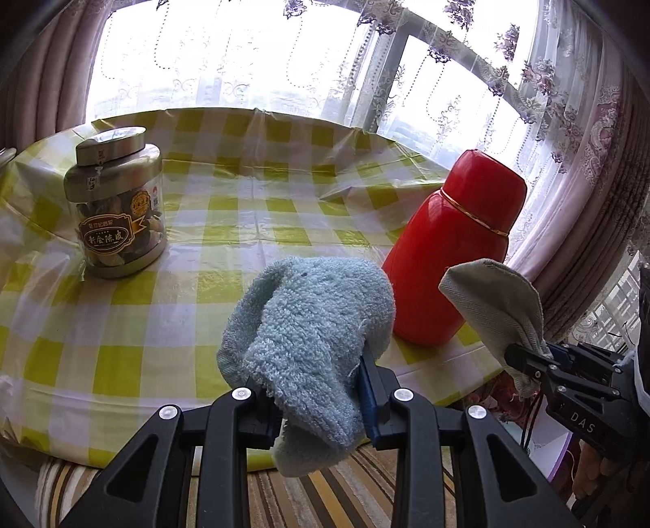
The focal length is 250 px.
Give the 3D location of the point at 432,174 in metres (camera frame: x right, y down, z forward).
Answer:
(0.249, -0.236, 0.479)

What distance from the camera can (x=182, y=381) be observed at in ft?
0.618

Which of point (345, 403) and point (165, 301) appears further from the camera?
point (165, 301)

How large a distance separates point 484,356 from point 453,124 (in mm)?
717

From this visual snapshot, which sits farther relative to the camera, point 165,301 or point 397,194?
point 397,194

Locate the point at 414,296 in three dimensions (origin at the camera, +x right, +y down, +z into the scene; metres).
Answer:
(0.102, 0.018, 0.257)

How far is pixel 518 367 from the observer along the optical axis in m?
0.140

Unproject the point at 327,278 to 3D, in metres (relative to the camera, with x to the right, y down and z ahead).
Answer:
(0.003, -0.001, 0.109)

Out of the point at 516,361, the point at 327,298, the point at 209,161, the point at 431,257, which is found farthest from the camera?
the point at 209,161

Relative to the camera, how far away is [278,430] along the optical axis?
7.3cm

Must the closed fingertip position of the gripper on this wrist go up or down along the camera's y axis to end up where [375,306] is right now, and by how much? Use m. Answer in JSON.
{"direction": "up", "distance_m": 0.022}

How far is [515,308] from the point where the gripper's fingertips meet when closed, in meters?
0.148

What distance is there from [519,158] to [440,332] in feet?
2.854

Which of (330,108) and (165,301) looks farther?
(330,108)

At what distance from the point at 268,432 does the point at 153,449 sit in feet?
0.126

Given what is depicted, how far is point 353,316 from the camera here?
0.103m

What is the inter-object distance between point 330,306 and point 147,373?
19.9cm

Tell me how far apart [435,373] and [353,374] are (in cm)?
22.3

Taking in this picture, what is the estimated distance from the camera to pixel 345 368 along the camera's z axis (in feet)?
0.303

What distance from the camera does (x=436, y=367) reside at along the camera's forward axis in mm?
271

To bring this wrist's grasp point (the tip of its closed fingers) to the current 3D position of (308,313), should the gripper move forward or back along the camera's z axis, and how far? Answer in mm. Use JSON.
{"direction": "back", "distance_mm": 37}

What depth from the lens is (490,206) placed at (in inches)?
7.51

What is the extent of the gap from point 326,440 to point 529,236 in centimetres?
143.4

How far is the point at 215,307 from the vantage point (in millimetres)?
260

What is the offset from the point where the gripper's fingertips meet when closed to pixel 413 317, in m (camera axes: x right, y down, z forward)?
(0.105, 0.007, 0.136)

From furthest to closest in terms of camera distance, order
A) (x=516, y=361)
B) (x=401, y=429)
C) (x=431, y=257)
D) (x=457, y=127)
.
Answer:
(x=457, y=127), (x=431, y=257), (x=516, y=361), (x=401, y=429)

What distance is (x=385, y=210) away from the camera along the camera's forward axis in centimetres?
49.8
